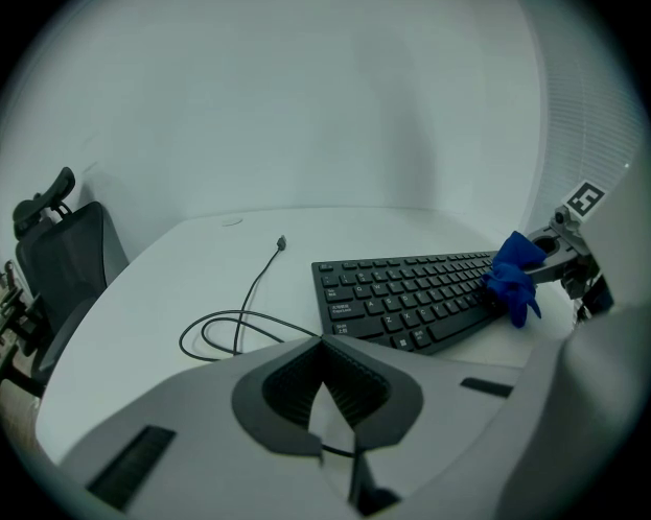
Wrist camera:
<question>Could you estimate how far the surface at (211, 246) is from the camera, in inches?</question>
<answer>11.6 inches</answer>
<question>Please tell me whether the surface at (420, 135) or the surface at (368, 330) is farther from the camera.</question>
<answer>the surface at (420, 135)</answer>
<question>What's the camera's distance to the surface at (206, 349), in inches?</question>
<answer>5.0 inches</answer>
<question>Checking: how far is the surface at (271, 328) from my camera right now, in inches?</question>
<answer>6.2 inches</answer>
